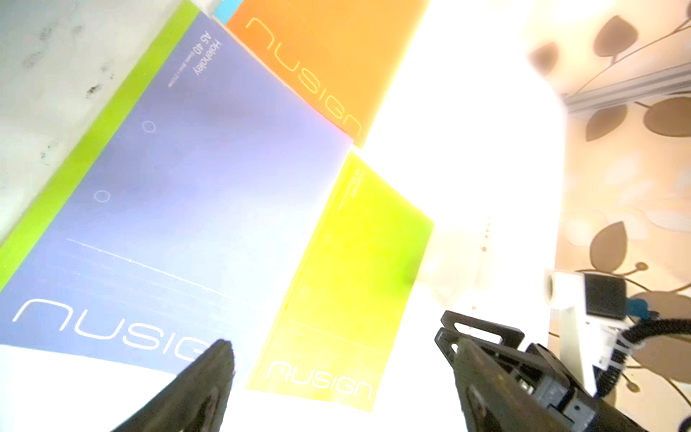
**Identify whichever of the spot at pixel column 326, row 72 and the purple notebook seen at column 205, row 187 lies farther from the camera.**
spot at pixel column 326, row 72

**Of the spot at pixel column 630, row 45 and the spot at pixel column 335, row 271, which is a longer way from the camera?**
spot at pixel column 630, row 45

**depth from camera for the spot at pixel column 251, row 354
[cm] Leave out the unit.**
19.3

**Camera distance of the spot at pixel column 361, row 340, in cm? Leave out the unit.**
25.4

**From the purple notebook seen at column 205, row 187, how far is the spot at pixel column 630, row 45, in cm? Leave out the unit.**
72.4

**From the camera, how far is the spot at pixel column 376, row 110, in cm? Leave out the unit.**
25.2

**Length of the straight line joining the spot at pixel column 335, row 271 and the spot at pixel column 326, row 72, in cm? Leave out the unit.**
17.3

